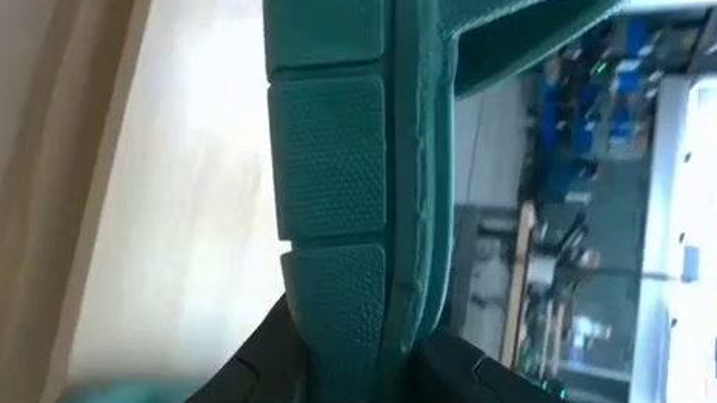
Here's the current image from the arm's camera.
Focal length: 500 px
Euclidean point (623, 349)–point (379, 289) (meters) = 4.622
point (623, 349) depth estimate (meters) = 4.050
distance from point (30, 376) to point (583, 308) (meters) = 4.533
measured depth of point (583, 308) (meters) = 4.231
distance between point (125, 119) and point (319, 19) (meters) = 0.202
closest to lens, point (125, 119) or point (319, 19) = point (319, 19)
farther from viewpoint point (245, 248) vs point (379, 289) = point (245, 248)
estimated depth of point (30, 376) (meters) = 0.243
